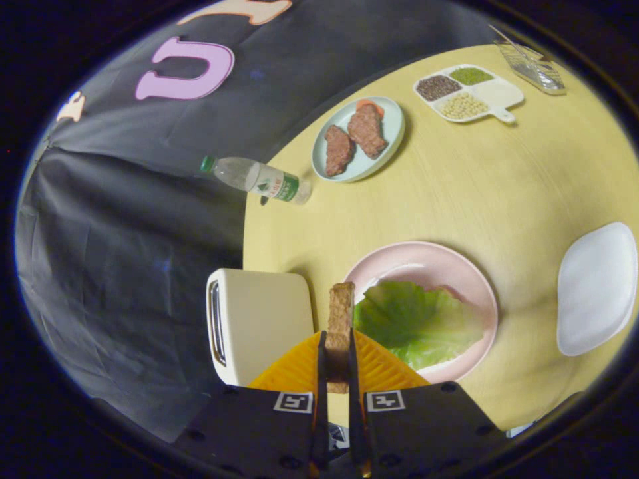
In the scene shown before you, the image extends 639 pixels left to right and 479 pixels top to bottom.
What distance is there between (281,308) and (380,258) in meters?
0.172

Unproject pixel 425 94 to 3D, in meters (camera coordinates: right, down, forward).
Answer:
(0.168, -0.287, 0.256)

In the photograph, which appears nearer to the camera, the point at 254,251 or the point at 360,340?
the point at 360,340

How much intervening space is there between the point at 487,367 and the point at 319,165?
1.532 ft

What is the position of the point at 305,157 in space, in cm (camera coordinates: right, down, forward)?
(-3.9, -23.4, 50.7)

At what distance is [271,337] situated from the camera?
283mm

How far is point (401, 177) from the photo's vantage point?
29.8 centimetres

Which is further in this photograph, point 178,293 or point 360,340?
point 178,293

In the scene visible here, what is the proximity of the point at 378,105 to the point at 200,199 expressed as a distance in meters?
0.748

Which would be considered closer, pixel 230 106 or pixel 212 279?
pixel 212 279

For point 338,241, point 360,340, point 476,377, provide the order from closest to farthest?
point 360,340 < point 476,377 < point 338,241

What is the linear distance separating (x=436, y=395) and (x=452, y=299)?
6.62 inches

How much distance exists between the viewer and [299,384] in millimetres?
78

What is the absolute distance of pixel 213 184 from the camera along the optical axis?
0.822 metres

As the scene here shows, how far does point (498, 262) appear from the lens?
0.180 meters

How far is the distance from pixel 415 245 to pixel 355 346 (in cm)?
16.4

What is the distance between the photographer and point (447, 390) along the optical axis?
0.054 metres

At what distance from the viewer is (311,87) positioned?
18.47 inches

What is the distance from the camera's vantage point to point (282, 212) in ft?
1.731

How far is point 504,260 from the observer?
175 mm

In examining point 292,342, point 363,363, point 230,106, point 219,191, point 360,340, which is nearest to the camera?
point 363,363

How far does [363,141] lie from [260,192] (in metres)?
0.214

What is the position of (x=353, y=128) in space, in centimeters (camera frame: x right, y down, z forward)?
(5.8, -24.1, 35.6)
